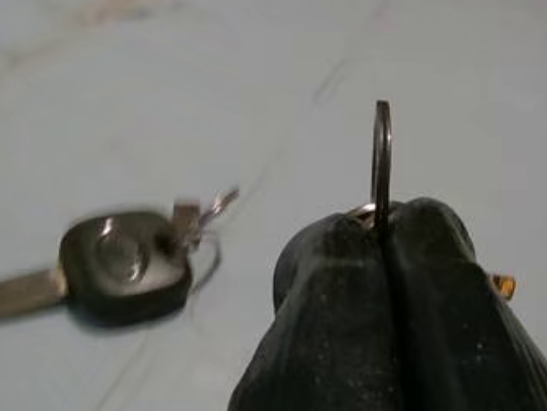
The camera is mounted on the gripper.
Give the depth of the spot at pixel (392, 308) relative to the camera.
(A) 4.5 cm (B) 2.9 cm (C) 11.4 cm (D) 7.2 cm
D

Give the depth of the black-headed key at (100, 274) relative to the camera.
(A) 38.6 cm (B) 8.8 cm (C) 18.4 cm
C

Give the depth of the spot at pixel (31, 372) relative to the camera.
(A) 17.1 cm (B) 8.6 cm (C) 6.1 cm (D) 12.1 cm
A

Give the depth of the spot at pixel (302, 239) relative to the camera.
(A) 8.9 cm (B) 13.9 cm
A

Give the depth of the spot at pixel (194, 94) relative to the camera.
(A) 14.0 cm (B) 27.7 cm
B

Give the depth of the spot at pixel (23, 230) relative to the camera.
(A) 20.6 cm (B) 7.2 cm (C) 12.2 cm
A

